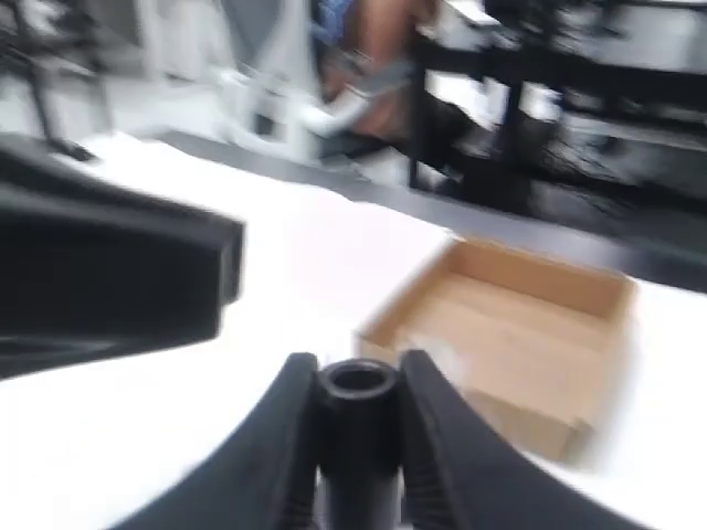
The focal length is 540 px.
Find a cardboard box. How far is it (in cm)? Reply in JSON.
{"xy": [521, 328], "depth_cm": 41.8}
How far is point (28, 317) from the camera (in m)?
0.120
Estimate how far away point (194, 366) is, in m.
0.391
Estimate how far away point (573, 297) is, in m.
0.428
